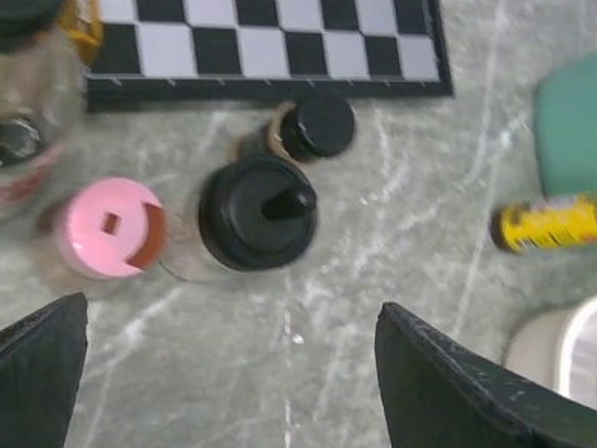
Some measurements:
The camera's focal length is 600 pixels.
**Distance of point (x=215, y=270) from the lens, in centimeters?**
Close to 33.7cm.

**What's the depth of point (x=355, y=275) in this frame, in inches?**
Its depth is about 18.2in.

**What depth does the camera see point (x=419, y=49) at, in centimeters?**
49.8cm or so.

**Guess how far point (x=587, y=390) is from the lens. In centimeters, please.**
Roughly 47.1cm from the viewpoint.

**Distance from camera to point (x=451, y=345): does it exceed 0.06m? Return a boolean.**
True

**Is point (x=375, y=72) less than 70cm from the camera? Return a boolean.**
True

